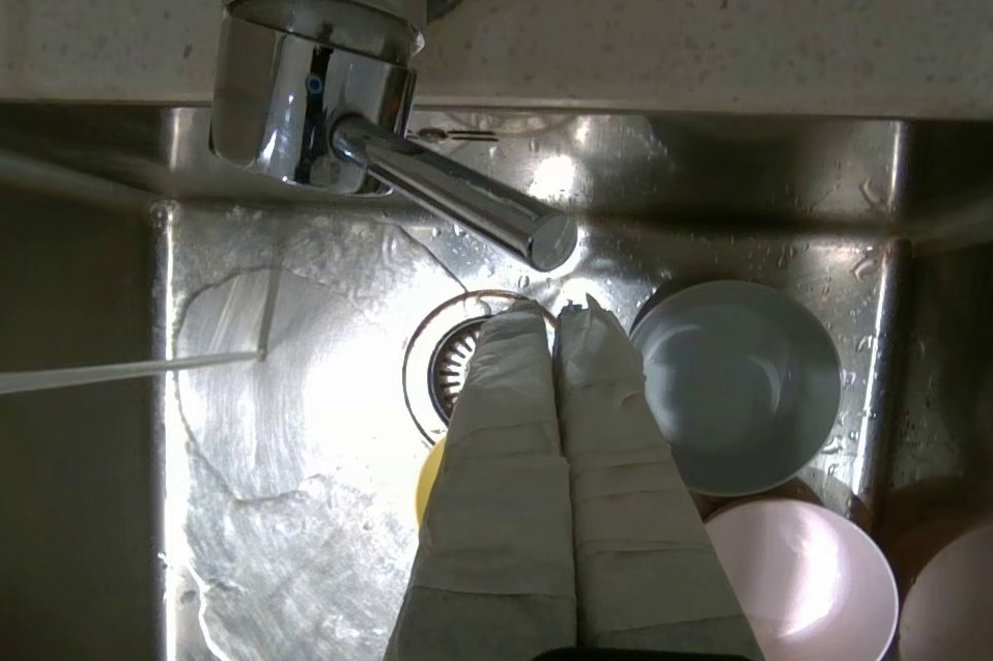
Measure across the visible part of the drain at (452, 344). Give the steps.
True span ≈ 9.3 cm
Edges: (410, 414), (486, 291)
Apparent span = √((486 - 410)² + (414 - 291)²) = 145 px
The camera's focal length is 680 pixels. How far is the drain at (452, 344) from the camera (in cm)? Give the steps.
Distance from the camera = focal length · true span / apparent span = 680 · 9.3 / 145 = 43.6 cm
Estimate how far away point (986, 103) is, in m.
0.179
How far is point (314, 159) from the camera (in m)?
0.150
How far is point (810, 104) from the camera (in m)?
0.186
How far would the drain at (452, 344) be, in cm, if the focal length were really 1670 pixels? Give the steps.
Distance from the camera = focal length · true span / apparent span = 1670 · 9.3 / 145 = 107.1 cm
